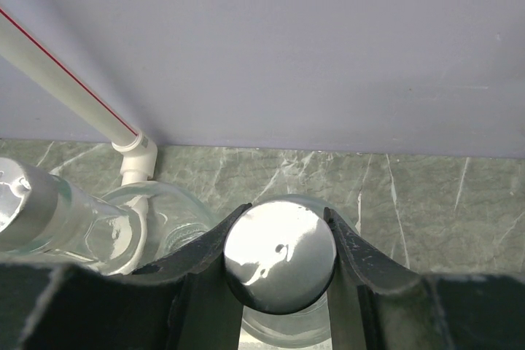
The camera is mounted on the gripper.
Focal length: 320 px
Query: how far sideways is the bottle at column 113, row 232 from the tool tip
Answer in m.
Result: 0.092 m to the left.
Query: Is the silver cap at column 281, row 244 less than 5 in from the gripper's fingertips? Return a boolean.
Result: True
